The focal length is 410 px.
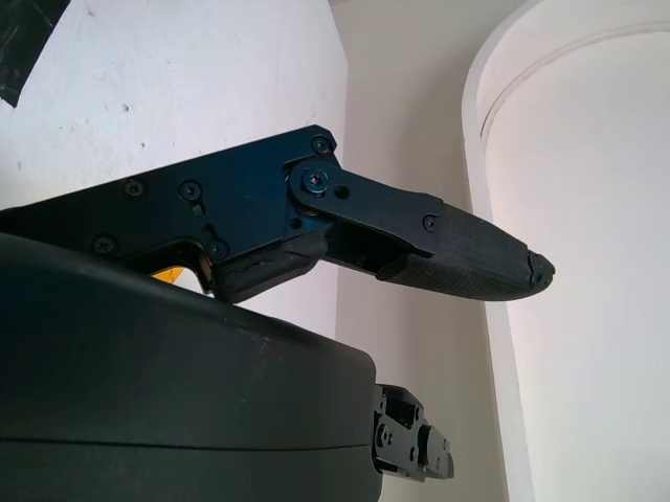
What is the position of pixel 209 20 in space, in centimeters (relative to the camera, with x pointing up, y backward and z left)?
(22.5, -39.5, 12.9)

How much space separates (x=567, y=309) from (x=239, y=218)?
2.475 feet

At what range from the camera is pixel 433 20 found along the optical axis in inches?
39.49

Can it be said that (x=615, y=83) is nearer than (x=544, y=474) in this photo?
No

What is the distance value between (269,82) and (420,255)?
0.493 meters

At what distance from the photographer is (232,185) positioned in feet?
0.271

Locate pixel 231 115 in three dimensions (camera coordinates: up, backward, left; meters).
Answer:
(0.141, -0.423, 0.115)

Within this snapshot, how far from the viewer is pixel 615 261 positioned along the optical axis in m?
0.717

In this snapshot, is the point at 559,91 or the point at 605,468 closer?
the point at 605,468

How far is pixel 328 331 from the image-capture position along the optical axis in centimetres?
71.0

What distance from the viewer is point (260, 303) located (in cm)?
45.8

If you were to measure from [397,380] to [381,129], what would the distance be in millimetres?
550

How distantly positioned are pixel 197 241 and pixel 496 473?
69.5 centimetres

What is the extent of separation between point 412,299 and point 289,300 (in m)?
0.277

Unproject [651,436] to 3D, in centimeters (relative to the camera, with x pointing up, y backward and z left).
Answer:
(-27.9, -61.5, -46.5)

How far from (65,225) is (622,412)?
0.785 meters

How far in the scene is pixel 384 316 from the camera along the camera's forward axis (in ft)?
2.440

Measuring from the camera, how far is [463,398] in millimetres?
669

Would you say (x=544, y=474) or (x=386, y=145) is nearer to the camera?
(x=544, y=474)

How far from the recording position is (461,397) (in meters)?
0.670

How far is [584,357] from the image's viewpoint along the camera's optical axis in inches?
26.55
